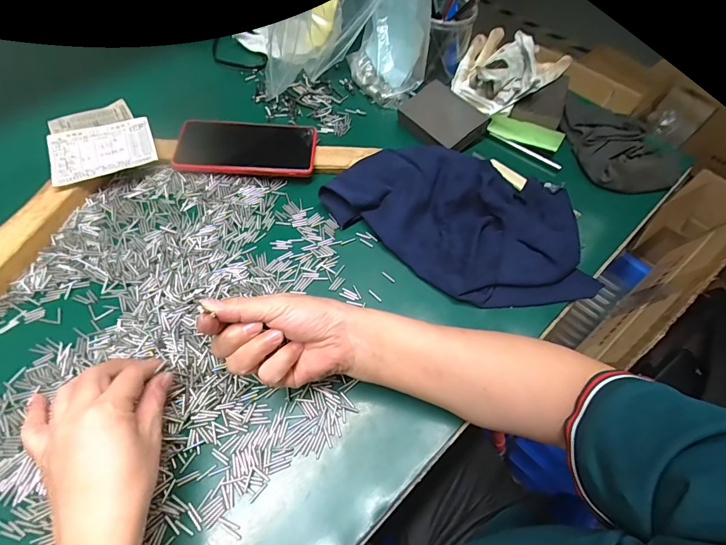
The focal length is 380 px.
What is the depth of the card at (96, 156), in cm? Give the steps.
Edge pixels: (49, 161), (154, 140)
Actual size: about 12.5 cm
Size in pixels = sqrt((154 - 49)^2 + (161 - 140)^2) = 107 px
Depth = focal length * actual size / size in pixels = 380 * 12.5 / 107 = 44.4 cm
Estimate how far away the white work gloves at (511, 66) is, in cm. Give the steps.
Edge pixels: (474, 37), (556, 79)
Actual size: about 12.8 cm
Size in pixels = sqrt((556 - 474)^2 + (79 - 37)^2) = 92 px
Depth = focal length * actual size / size in pixels = 380 * 12.8 / 92 = 52.9 cm
